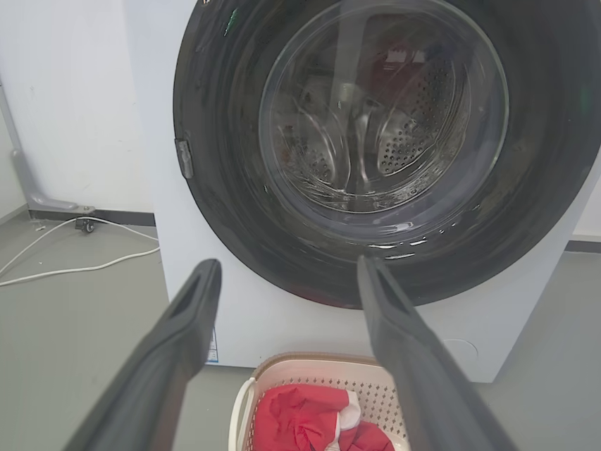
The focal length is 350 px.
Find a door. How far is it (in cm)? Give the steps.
Location: (561, 141)
Endpoints: (177, 154), (596, 154)
Size in the image = 596 − 177 = 419 px
Real size ≈ 48.9 cm
Distance = focal length × real size ÷ size in the image = 350 × 48.9 ÷ 419 = 40.8 cm
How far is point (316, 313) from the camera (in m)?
0.584
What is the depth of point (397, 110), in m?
0.451
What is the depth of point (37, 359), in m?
0.696
